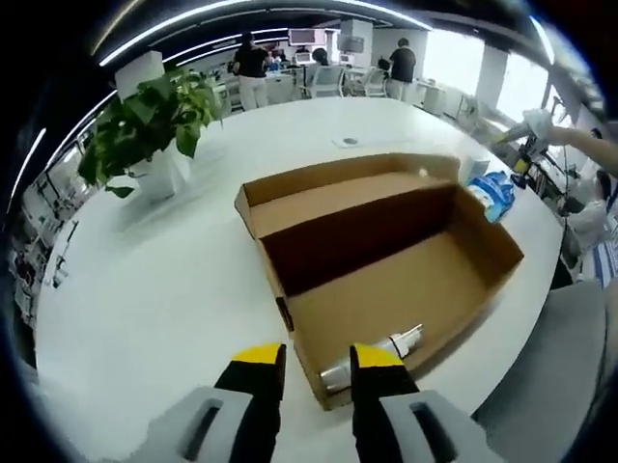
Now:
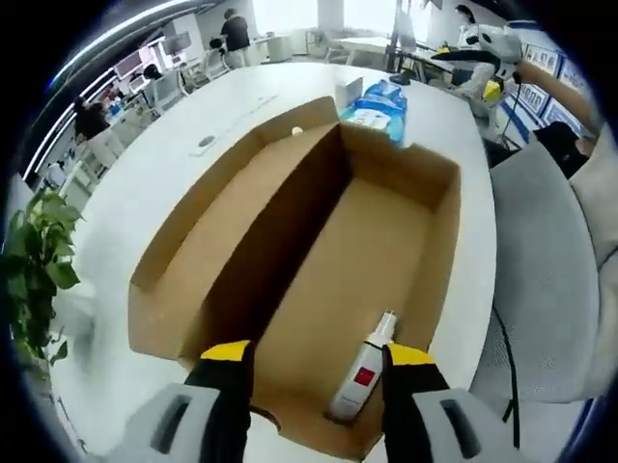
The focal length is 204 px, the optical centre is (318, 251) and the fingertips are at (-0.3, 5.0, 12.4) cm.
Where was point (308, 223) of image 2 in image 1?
[392, 239]
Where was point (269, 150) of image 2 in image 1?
[396, 174]
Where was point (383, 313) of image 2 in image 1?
[414, 326]
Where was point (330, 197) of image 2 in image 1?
[421, 232]
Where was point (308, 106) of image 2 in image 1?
[440, 159]
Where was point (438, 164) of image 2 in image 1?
[510, 246]
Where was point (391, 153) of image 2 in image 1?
[480, 222]
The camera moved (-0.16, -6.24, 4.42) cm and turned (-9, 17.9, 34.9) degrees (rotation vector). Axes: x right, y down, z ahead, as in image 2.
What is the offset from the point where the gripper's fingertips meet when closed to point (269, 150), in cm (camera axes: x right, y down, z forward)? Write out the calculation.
In image 1: (396, 174)
Lens distortion: too large to triangulate
Depth ~ 26.3 cm
Right of the camera ~ -7.1 cm
Down from the camera ~ -14.5 cm
From the fingertips = (right, down, depth) - fingertips = (-7.1, -14.5, 26.3) - (-0.3, 5.0, 12.4) = (-6.8, -19.5, 13.9) cm
Between the fingers? no
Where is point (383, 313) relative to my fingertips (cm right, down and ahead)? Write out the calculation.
In image 1: (414, 326)
Lens distortion: large, but it mostly cancels out here
Without the rotation = (414, 326) rotated by (9, -17.9, -34.9) degrees = (359, 246)
Disparity in y = 246 - 313 = -67 px
Pixels from centre = 246 - 251 = -5 px
Depth = (focal length * move down - pixels from centre * move ahead) / disparity = (204 * (-6.24) - (-5) * 4.42) / (-67) = (-1272.96 - (-22.1)) / (-67) = -1250.86 / (-67) = 18.7 cm
Right of the camera ~ 6.4 cm
Down from the camera ~ 6.1 cm
From the fingertips = (right, down, depth) - fingertips = (6.4, 6.1, 18.7) - (-0.3, 5.0, 12.4) = (6.7, 1.1, 6.3) cm
Between the fingers? no
